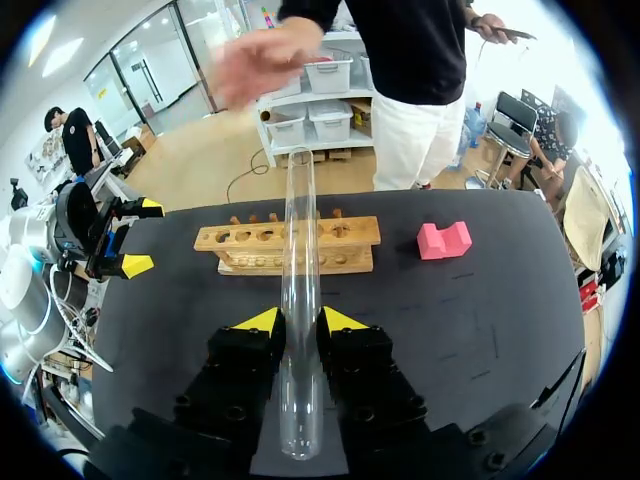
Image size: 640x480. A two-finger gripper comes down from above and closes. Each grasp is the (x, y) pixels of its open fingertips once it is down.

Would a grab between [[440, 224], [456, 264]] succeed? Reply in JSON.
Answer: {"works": true}

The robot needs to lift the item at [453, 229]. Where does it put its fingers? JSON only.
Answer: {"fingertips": [[427, 263], [443, 227]]}

